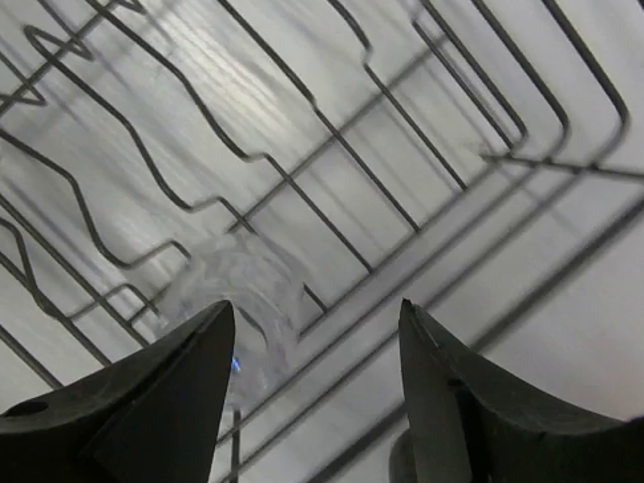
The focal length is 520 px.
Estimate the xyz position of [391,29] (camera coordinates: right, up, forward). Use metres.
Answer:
(0.035, 0.106, 0.261)

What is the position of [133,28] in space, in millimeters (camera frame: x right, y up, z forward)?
(-91, 103, 255)

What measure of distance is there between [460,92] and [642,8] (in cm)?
10.4

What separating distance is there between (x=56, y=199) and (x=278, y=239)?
0.373 ft

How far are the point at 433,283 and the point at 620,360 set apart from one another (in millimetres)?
123

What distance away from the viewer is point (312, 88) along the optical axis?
263mm

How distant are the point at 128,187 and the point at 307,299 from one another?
108 millimetres

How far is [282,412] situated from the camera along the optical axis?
29.0 cm

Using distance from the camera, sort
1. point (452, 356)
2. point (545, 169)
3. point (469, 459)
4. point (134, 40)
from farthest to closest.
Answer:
point (545, 169) → point (134, 40) → point (452, 356) → point (469, 459)

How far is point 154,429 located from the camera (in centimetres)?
8.4

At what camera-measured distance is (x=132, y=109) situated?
0.856 feet

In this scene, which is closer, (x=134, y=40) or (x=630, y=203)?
(x=134, y=40)

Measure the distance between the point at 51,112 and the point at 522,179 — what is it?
24.3 centimetres

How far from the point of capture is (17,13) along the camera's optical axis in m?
0.251

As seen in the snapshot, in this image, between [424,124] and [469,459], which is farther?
[424,124]

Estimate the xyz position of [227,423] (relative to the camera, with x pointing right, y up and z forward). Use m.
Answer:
(-0.052, -0.102, 0.289)

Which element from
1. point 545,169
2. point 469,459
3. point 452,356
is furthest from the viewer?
point 545,169

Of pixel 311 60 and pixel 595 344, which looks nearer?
pixel 311 60

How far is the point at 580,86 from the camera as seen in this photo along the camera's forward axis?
271 mm

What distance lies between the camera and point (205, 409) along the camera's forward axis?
4.54 inches

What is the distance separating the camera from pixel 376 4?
259 millimetres

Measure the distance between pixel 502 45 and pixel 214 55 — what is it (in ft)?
0.478

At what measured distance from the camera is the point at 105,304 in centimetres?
27.5
